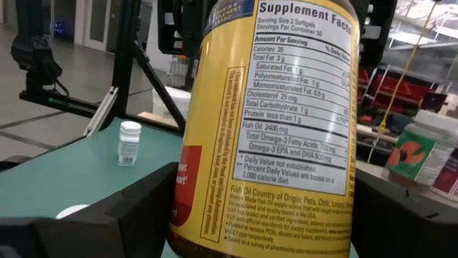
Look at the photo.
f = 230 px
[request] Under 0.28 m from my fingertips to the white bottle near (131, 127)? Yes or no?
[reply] no
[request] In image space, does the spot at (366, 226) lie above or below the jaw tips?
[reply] below
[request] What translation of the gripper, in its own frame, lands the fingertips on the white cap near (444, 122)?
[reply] 0.285 m right; 0.046 m down; 0.205 m forward
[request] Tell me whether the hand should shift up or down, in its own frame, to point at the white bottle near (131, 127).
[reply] down
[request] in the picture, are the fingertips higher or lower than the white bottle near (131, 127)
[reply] lower
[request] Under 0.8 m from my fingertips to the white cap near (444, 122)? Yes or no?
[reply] yes
